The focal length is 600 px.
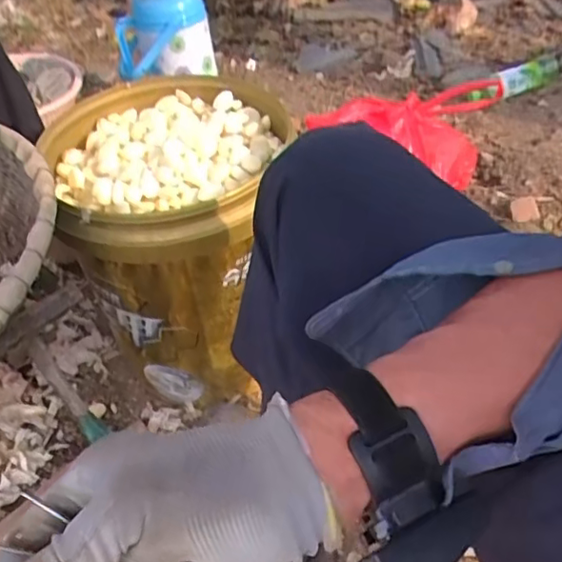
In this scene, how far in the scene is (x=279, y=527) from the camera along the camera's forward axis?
0.254 metres

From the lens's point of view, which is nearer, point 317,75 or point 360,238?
point 360,238

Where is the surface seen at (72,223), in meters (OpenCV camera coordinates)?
(-0.221, -0.061, 0.634)

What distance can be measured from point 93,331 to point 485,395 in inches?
33.00

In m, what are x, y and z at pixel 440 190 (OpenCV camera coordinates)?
(0.106, -0.060, 0.397)

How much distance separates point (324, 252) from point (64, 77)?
1.279 meters

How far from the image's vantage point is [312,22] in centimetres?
216.6

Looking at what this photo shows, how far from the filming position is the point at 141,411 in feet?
2.962

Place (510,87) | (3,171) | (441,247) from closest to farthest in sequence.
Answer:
(441,247) < (3,171) < (510,87)

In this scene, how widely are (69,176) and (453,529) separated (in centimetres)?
61.3

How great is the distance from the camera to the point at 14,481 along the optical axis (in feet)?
2.677

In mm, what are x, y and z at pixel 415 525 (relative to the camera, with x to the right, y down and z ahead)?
(64, 115, 282)

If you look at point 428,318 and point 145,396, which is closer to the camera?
point 428,318

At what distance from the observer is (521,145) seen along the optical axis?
1.408 m

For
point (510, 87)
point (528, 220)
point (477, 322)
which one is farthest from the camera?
point (510, 87)

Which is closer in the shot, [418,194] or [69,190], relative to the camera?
[418,194]

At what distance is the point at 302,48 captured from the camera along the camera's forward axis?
6.533ft

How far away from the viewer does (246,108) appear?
2.681ft

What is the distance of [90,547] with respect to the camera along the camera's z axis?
0.787 ft

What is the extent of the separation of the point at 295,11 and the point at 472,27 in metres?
0.723

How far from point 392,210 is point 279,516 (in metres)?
0.221

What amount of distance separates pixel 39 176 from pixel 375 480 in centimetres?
46.5

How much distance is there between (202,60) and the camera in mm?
1354
